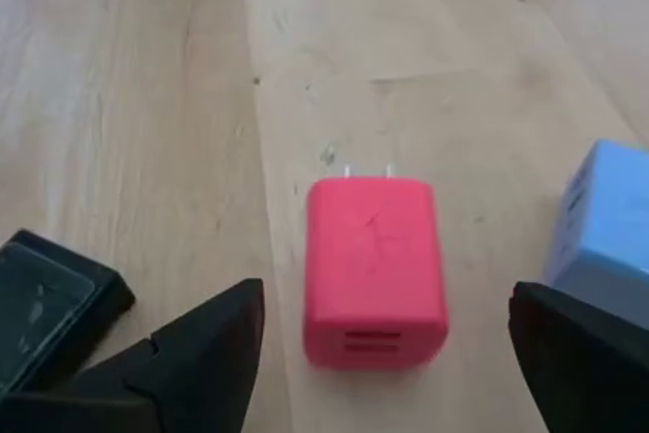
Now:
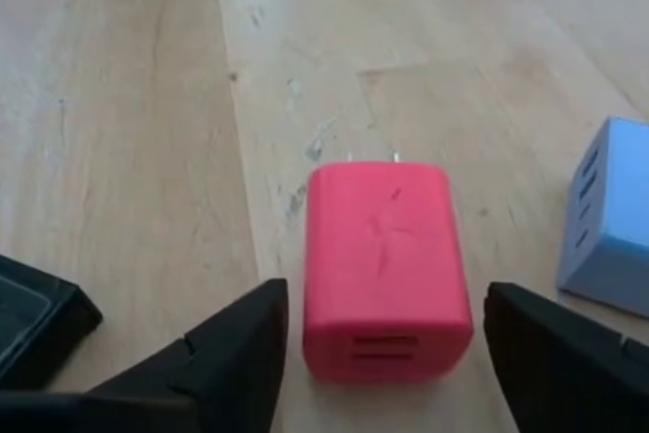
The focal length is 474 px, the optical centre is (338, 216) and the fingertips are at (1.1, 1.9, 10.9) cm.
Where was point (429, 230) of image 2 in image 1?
[414, 240]
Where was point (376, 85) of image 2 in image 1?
[388, 93]
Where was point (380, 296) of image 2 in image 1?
[369, 296]
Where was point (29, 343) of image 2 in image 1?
[78, 318]
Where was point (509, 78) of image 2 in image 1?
[514, 91]
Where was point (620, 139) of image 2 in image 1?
[607, 162]
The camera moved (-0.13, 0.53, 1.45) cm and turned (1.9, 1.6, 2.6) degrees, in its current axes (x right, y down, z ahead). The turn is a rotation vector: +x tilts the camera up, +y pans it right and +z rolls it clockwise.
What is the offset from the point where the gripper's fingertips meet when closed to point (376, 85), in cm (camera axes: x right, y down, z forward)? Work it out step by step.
Same point in image 1: (388, 93)
Lens distortion: small
Without the rotation = (388, 93) rotated by (-1.9, -1.6, -2.6) degrees = (369, 108)
Shift in y = 108 - 85 = 23 px
Pixels from centre = 108 - 216 = -108 px
Depth = (focal length * move down - pixels from centre * move ahead) / shift = (474 * 0.53 - (-108) * 1.45) / 23 = (251.22 - (-156.6)) / 23 = 407.82 / 23 = 17.7 cm
Right of the camera = (x - centre x) * depth / focal length = (376 - 338) * 17.7 / 474 = 1.4 cm
Down from the camera = (y - centre y) * depth / focal length = (85 - 216) * 17.7 / 474 = -4.9 cm
Offset = (right, down, depth) - fingertips = (1.4, -4.9, 17.7) - (1.1, 1.9, 10.9) = (0.3, -6.8, 6.8) cm
Between the fingers? no
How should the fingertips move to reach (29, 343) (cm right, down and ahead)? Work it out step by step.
Same point in image 1: (78, 318)
Lens distortion: small
Without the rotation = (78, 318) rotated by (-1.9, -1.6, -2.6) degrees = (64, 349)
Shift in x = 64 - 29 = 35 px
Pixels from centre = 64 - 338 = -274 px
Depth = (focal length * move right - pixels from centre * move ahead) / shift = (474 * (-0.13) - (-274) * 1.45) / 35 = (-61.62 - (-397.3)) / 35 = 335.68 / 35 = 9.6 cm
Right of the camera = (x - centre x) * depth / focal length = (29 - 338) * 9.6 / 474 = -6.3 cm
Down from the camera = (y - centre y) * depth / focal length = (343 - 216) * 9.6 / 474 = 2.6 cm
Offset = (right, down, depth) - fingertips = (-6.3, 2.6, 9.6) - (1.1, 1.9, 10.9) = (-7.4, 0.7, -1.3) cm
Between the fingers? no
